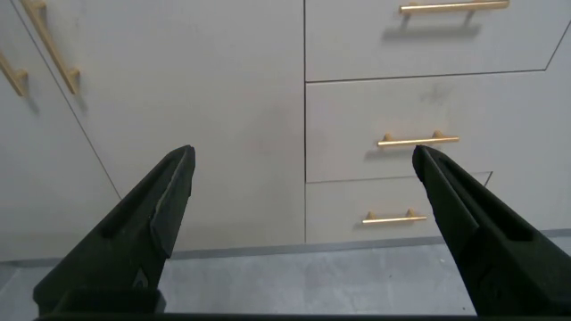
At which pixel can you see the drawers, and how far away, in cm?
(464, 98), 48.3 cm

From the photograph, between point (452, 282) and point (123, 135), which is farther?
point (452, 282)

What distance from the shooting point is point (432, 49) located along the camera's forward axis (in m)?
0.429

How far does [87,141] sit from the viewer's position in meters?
0.514

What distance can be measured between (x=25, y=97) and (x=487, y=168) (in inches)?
32.67

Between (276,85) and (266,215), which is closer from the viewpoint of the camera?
(276,85)

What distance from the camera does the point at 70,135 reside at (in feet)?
1.660

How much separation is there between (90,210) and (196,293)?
12.87 inches

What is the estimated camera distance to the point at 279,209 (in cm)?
62.2

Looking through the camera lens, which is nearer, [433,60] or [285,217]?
[433,60]

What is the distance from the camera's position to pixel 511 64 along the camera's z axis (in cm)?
45.4

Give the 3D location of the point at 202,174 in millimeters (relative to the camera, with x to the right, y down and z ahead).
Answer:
(-160, 27, 561)

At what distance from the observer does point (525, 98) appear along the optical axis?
1.611 ft

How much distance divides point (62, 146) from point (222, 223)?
0.334 meters

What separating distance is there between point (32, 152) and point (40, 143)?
33 millimetres

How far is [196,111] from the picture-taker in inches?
18.67

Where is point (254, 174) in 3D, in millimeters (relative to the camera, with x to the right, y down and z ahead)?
(-59, 27, 560)

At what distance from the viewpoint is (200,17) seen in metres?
0.387
